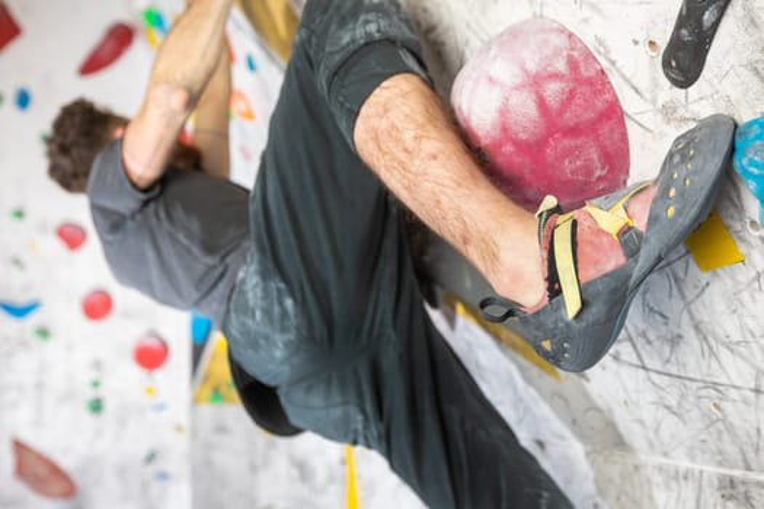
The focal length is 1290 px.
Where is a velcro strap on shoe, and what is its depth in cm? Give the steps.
Position in the image: (568, 265)
Edges: (563, 220), (572, 317)
Apparent size = sqrt((572 - 563)^2 + (317 - 220)^2) = 97 px
Physical size: about 8.2 cm
Distance = focal length * physical size / apparent size = 1290 * 8.2 / 97 = 109.1 cm
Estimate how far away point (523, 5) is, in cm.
127.0
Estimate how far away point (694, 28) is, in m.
1.055
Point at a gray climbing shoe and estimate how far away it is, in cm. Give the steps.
Position in the image: (643, 252)
Edges: (533, 345), (734, 124)
Apparent size = sqrt((734 - 533)^2 + (345 - 124)^2) = 299 px
Physical size: about 25.0 cm
Distance = focal length * physical size / apparent size = 1290 * 25.0 / 299 = 107.9 cm
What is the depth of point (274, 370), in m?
1.461
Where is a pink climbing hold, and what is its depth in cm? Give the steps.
Position in the image: (543, 115)
Edges: (492, 39), (597, 195)
Apparent size = sqrt((597 - 492)^2 + (195 - 39)^2) = 188 px
Physical size: about 18.0 cm
Distance = focal length * physical size / apparent size = 1290 * 18.0 / 188 = 123.5 cm
